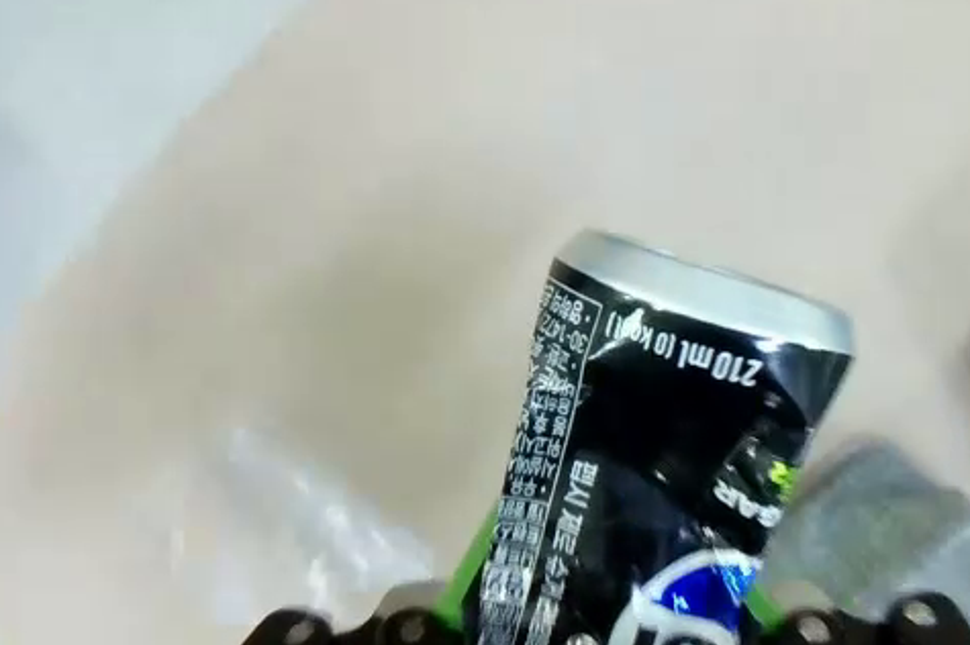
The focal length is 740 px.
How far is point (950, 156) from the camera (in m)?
0.275
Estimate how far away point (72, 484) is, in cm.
25.2
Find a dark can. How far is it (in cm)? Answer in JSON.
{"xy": [687, 380], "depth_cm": 10.0}
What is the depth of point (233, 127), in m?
0.223
